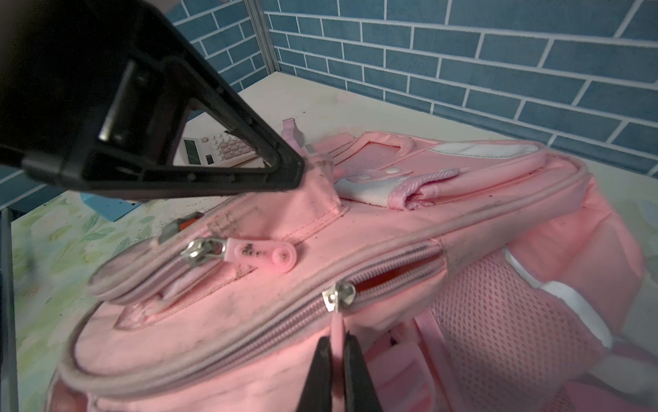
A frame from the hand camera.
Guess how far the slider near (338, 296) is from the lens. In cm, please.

9.3 cm

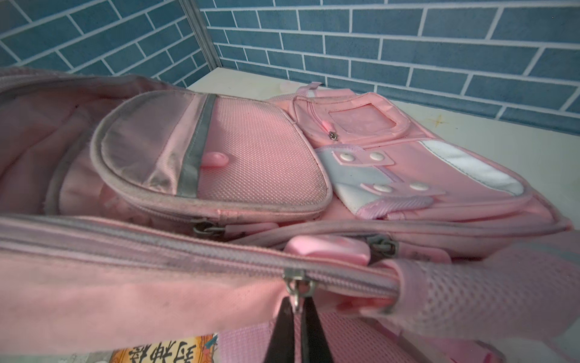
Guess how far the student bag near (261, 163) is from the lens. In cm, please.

16.9 cm

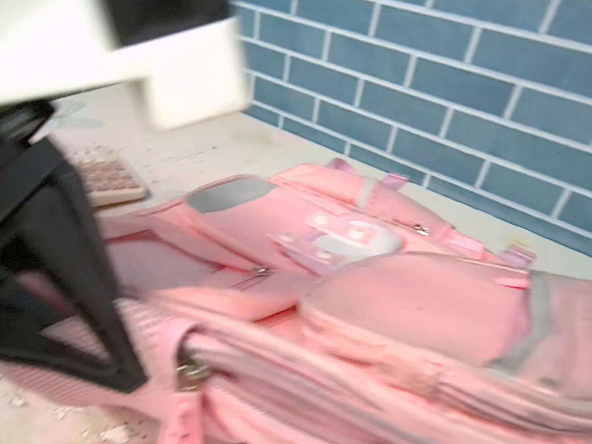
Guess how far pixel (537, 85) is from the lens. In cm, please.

54.5 cm

